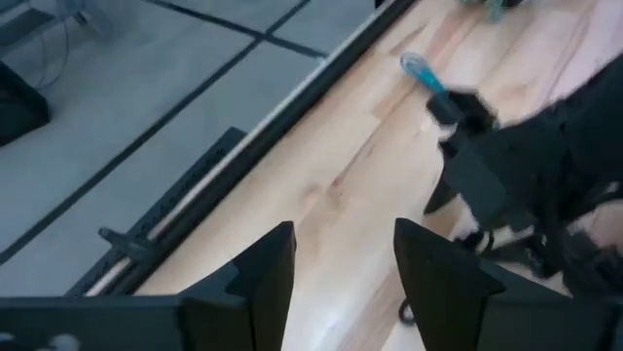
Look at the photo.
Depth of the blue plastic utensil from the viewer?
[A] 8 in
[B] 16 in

[B] 16 in

